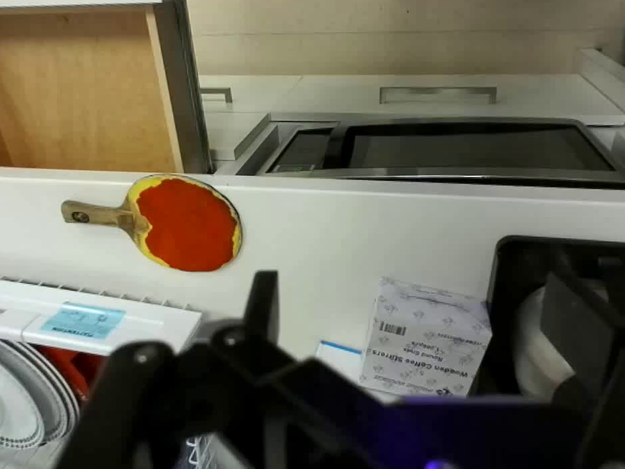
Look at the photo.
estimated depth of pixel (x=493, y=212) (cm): 59.3
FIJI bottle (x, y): No FIJI bottle in view
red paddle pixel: (x=187, y=223)
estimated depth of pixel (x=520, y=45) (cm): 146.2
